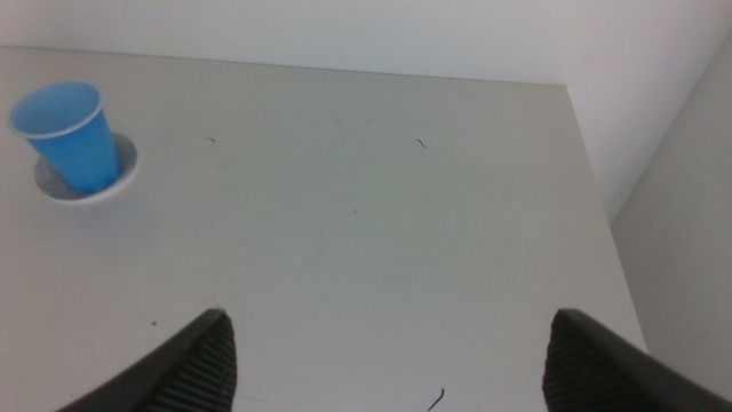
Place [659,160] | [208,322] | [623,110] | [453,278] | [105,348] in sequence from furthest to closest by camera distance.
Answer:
[659,160] > [623,110] > [453,278] > [105,348] > [208,322]

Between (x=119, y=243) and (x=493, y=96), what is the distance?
407mm

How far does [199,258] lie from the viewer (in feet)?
1.38

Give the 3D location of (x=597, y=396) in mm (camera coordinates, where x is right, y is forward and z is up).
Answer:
(44, 96, -35)

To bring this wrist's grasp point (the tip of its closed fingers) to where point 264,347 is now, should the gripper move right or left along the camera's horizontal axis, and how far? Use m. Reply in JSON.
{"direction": "left", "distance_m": 0.075}

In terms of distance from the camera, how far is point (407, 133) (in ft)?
1.74

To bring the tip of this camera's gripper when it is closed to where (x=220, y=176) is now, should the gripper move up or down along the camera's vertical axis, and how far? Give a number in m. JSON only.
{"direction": "up", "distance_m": 0.062}

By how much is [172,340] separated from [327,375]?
27.8 centimetres

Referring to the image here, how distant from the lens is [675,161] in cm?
63.7

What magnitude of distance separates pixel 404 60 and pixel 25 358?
0.45 m

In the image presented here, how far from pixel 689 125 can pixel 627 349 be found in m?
0.63

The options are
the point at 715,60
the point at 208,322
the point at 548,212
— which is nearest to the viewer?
the point at 208,322

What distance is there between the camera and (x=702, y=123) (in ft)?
1.93

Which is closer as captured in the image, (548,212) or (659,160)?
(548,212)

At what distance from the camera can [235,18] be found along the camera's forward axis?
22.08 inches

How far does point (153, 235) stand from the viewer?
0.43 m

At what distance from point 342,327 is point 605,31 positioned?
0.42 m

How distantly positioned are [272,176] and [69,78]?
281 millimetres

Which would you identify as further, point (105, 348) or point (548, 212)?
point (548, 212)

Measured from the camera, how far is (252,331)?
38.0 centimetres

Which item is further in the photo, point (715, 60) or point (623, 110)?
point (623, 110)

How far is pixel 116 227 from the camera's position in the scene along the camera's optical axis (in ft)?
1.44

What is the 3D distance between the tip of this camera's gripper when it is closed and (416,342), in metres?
0.27

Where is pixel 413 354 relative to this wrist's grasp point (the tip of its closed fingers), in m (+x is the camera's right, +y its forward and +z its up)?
(0.032, 0.254, -0.073)

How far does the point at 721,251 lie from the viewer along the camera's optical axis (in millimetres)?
538

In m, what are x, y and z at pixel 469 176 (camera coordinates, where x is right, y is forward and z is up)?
(0.106, 0.492, 0.030)

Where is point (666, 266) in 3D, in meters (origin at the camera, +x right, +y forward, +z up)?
(0.379, 0.639, -0.071)
